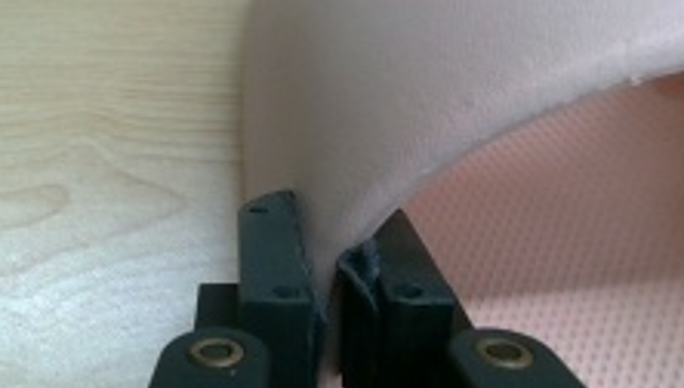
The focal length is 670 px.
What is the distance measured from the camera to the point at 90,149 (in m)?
0.143

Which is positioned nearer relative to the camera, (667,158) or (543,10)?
(543,10)

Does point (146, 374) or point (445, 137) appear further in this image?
point (146, 374)

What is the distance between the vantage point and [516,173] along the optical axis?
0.171 m

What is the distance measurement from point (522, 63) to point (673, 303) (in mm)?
104

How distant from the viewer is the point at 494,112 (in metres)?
0.082

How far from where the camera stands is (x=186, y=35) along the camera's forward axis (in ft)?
0.525

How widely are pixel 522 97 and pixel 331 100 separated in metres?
0.028

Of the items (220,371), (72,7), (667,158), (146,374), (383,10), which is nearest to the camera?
(220,371)

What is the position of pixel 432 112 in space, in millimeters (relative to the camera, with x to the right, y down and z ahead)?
(11, -10, 85)

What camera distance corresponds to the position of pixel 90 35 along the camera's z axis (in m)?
0.153

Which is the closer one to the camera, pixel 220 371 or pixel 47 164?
pixel 220 371

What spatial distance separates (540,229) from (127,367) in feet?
0.328

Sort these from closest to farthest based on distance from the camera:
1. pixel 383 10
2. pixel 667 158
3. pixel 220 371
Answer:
pixel 220 371
pixel 383 10
pixel 667 158

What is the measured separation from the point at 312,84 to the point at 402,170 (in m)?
0.026

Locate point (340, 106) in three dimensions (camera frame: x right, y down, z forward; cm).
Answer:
(-0.1, -1.2, 9.7)

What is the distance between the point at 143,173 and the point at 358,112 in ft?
0.225

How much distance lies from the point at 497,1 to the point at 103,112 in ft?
0.309

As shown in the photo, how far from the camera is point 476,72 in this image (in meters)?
0.085

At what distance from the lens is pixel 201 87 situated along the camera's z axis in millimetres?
156

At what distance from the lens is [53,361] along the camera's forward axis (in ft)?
0.407

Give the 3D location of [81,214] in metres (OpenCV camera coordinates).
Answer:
(-0.056, 0.004, 0.137)

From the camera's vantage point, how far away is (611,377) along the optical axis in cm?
14.5
